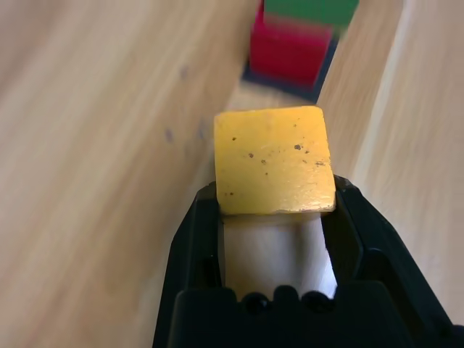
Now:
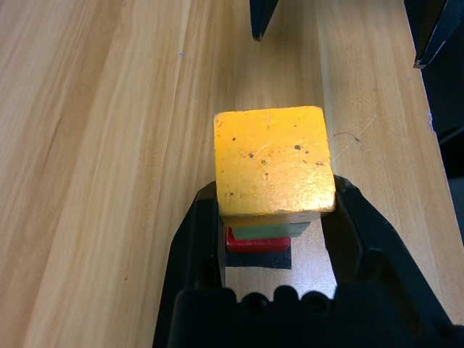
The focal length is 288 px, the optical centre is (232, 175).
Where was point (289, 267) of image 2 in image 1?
hidden
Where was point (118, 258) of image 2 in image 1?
[134, 61]
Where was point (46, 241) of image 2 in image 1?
[66, 26]
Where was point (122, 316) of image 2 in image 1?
[120, 114]
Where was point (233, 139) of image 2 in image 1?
moved
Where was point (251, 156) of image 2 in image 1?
moved
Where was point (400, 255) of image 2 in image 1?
on the gripper
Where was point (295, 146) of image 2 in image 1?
moved
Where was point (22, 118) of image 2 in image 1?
out of view
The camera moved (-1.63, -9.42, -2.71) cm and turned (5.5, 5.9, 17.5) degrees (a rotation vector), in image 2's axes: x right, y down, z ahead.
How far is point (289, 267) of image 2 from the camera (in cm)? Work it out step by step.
Same point in image 1: hidden, so can't triangulate
Estimated depth ~ 20.8 cm
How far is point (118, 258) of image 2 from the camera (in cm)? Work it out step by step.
Same point in image 1: (134, 61)
Lens distortion: small
Without the rotation = (134, 61) rotated by (-5.5, -5.9, -17.5) degrees = (77, 126)
Parallax in y = 126 - 258 = -132 px
Pixels from centre = 126 - 175 = -49 px
Depth = (focal length * move down - pixels from centre * move ahead) / parallax = (288 * (-9.42) - (-49) * (-2.71)) / (-132) = (-2712.96 - 132.79) / (-132) = -2845.75 / (-132) = 21.6 cm
